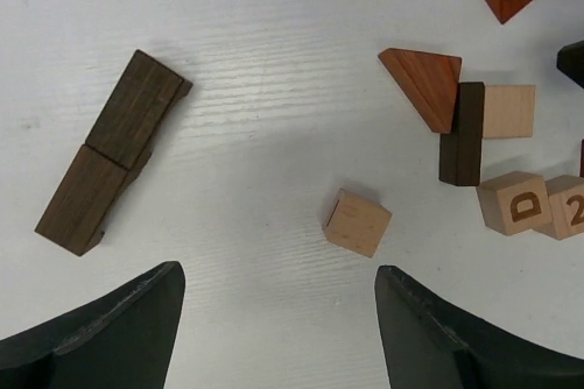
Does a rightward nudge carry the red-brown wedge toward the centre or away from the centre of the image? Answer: away from the centre
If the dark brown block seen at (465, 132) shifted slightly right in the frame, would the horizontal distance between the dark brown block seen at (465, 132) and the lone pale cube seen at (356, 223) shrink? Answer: no
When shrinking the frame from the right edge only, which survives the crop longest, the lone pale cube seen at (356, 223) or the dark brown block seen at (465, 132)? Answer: the lone pale cube
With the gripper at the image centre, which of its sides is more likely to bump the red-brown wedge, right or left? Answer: right
